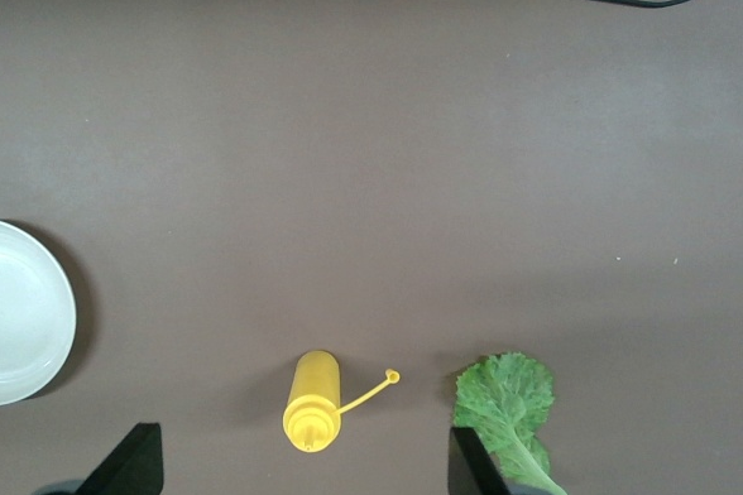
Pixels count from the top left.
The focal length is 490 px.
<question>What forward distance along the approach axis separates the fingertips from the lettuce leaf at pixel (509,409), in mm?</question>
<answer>about 345 mm</answer>
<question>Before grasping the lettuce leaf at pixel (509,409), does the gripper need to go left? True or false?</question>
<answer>false</answer>
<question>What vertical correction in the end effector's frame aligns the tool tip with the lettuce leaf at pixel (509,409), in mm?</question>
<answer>down 143 mm</answer>
